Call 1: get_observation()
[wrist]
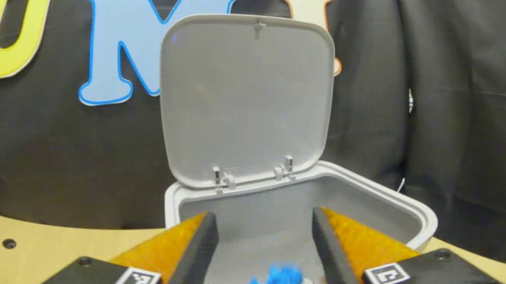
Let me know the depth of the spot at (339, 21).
Approximately 24.6 in.

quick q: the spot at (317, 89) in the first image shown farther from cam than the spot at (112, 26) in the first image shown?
No.

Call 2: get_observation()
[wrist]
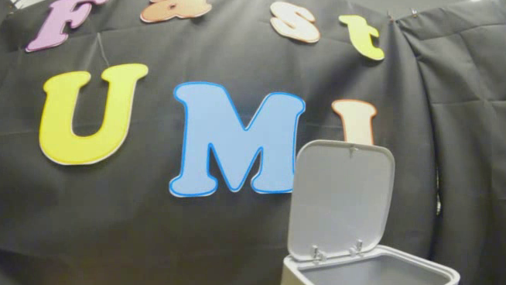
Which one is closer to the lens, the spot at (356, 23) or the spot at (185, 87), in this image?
The spot at (185, 87).

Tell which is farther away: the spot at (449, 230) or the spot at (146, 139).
The spot at (449, 230).

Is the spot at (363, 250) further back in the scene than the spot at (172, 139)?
No.

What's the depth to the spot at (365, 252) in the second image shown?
Approximately 14.7 in.

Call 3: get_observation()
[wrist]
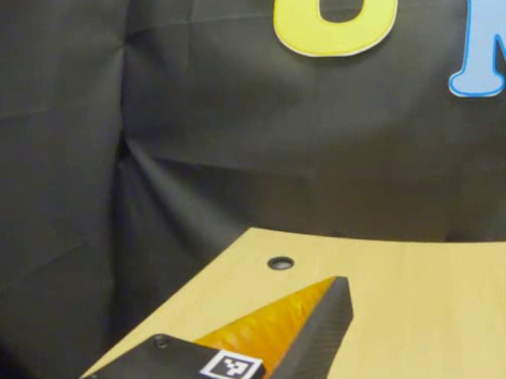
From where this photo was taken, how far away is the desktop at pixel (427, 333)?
Approximately 17.5 in.

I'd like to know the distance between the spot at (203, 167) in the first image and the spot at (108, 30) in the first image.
Approximately 17.0 in.

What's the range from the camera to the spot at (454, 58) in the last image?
Approximately 22.1 in.

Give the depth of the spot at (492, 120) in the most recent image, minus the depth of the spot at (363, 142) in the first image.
-8.2 in.

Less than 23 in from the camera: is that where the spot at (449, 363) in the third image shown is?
Yes.

